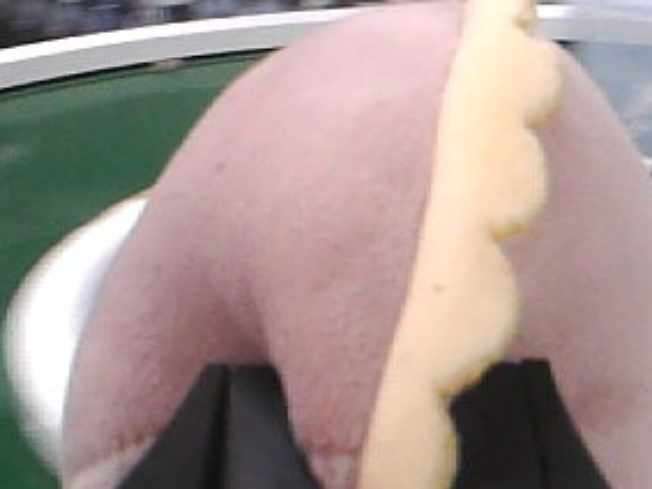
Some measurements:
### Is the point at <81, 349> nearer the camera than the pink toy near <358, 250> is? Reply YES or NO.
NO.

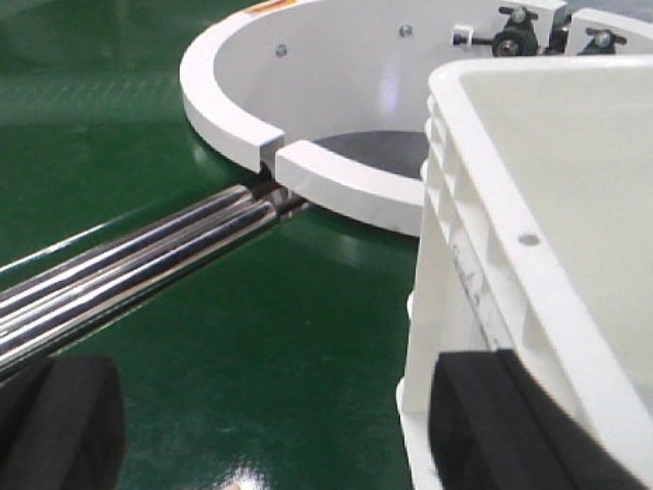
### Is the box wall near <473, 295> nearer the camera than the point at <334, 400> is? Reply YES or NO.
YES.

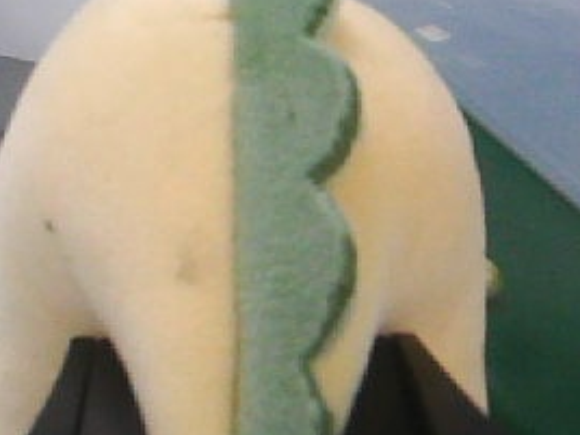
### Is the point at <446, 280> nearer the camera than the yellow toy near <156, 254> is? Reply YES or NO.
NO.

